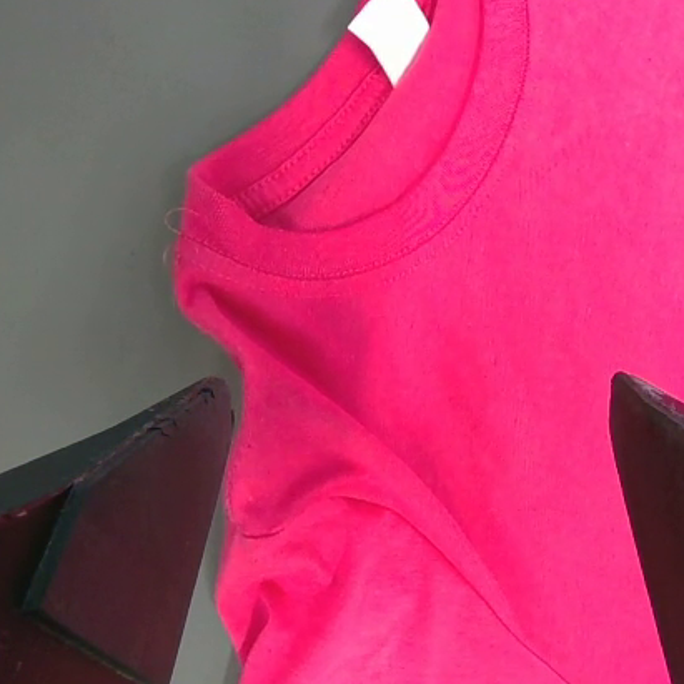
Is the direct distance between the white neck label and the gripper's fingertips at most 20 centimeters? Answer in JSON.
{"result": true}
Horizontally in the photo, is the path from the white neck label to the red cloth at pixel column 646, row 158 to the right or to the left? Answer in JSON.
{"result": "right"}
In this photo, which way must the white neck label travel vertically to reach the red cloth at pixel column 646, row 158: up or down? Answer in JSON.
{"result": "down"}
